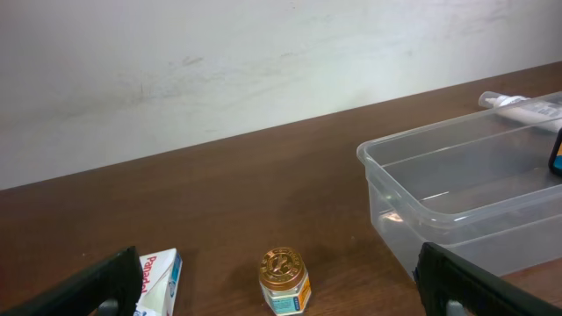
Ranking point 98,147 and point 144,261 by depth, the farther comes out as point 98,147.
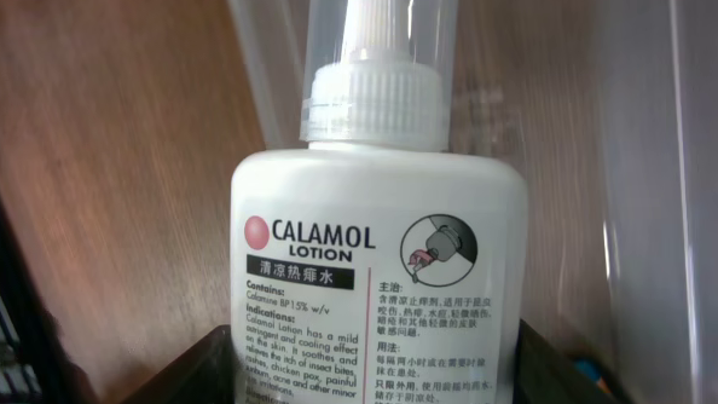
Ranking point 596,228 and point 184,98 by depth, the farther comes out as point 184,98.
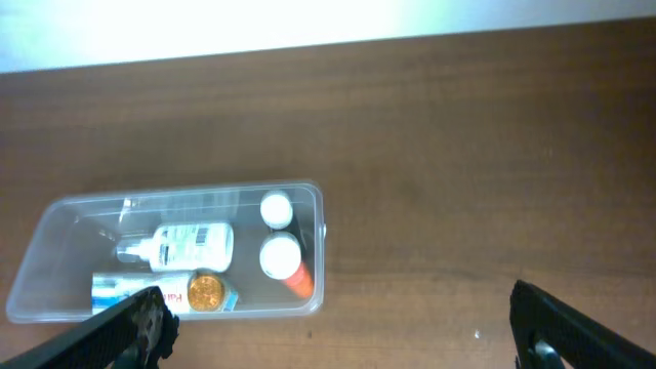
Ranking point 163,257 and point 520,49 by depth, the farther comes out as point 520,49.
